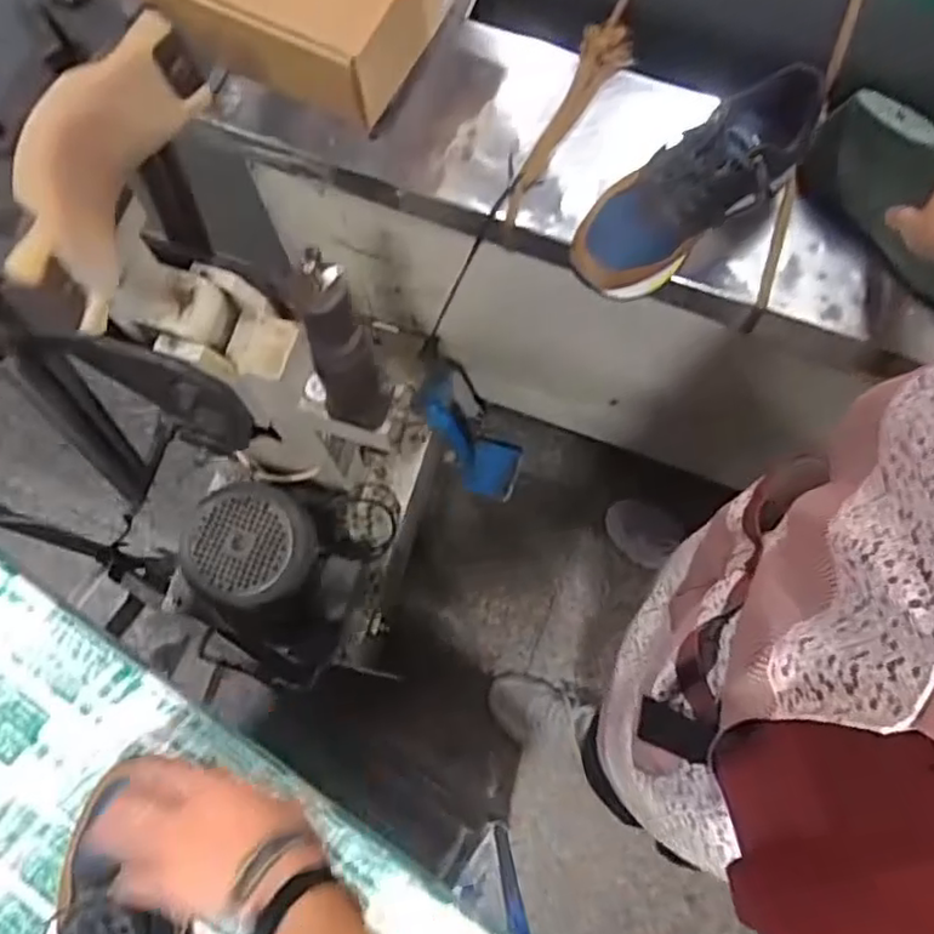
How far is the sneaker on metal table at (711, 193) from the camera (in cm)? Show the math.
Edge pixels: (577, 277), (823, 80)
Actual size ≈ 31.5 cm
Size in pixels = √((823 - 577)² + (277 - 80)²) = 315 px
Focal length ≈ 760 px
Distance = focal length · actual size / size in pixels = 760 · 31.5 / 315 = 76.0 cm
